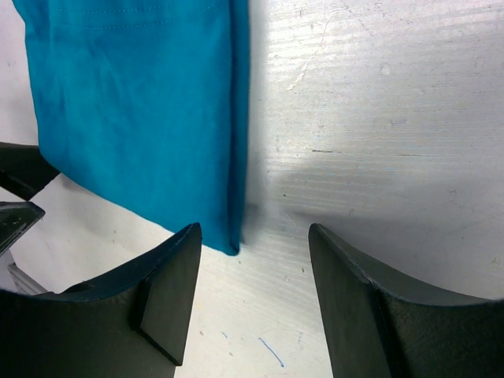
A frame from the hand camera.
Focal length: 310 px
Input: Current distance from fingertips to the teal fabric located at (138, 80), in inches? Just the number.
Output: 4.1
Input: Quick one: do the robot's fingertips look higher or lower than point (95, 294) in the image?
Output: higher
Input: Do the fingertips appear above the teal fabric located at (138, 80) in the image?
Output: no
